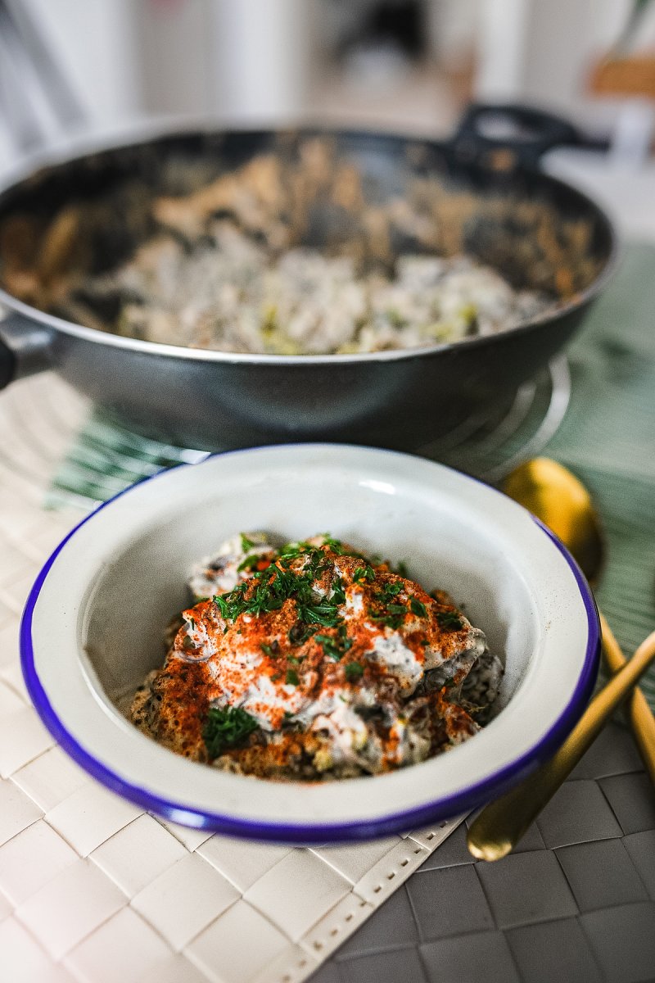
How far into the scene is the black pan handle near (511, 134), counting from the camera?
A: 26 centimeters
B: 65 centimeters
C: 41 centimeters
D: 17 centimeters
B
